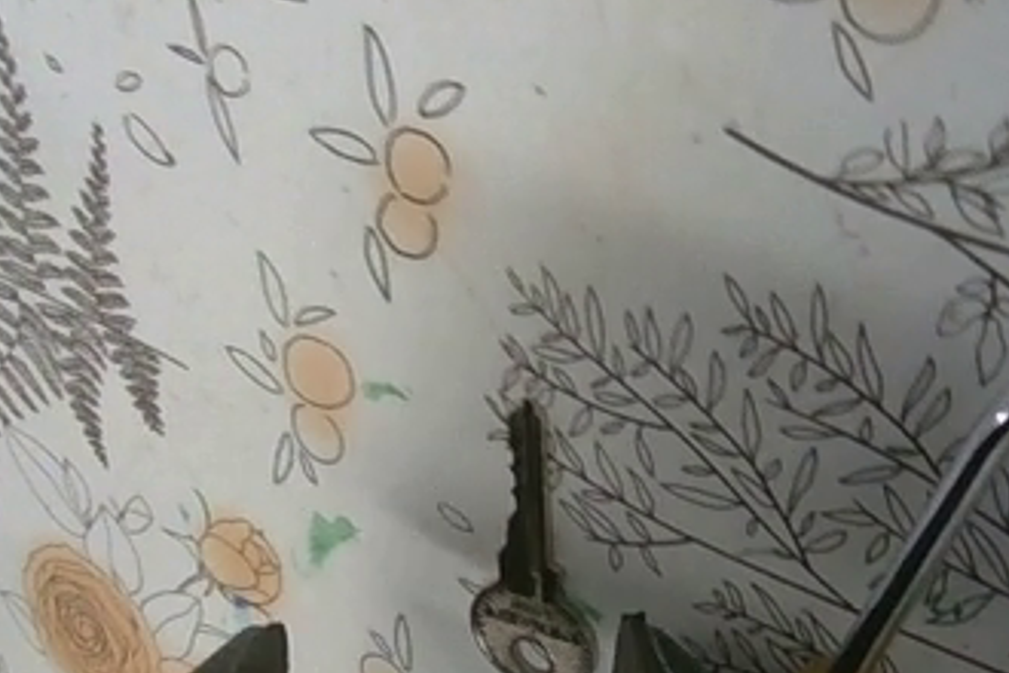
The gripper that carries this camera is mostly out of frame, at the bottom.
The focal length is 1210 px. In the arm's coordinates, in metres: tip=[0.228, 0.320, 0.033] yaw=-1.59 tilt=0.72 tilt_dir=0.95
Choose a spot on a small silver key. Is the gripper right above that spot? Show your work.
Small silver key: at (524, 588)
Where the gripper would land: (531, 591)
Error right in the image ≈ -0.002 m
Error up in the image ≈ 0.000 m
Image right, in the arm's axes = (cos(yaw), sin(yaw)) = (cos(-1.59), sin(-1.59)) = (-0.019, -1.000)
Image up, in the arm's axes = (-sin(yaw), cos(yaw)) = (1.000, -0.019)
Move = error right · image right + error up · image up = -0.002 · (-0.019, -1.000) + 0.000 · (1.000, -0.019) = (0.000, 0.002) m
Target = tip + move = (0.228, 0.320) + (0.000, 0.002) = (0.228, 0.322) m
Distance to move = √(0.000² + 0.002²) = 0.002 m
Lined up (within 0.02 m)? 0.002 < 0.02, so yes
